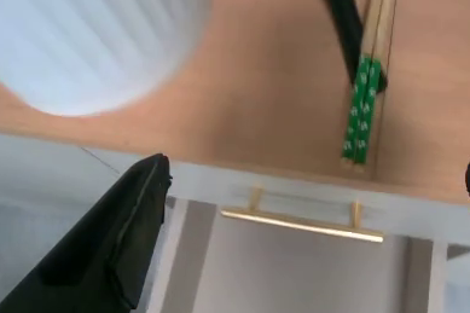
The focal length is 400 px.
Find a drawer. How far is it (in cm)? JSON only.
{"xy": [289, 307], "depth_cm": 60.1}
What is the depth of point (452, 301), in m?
0.900
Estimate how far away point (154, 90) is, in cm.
24.4
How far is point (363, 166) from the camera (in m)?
0.220
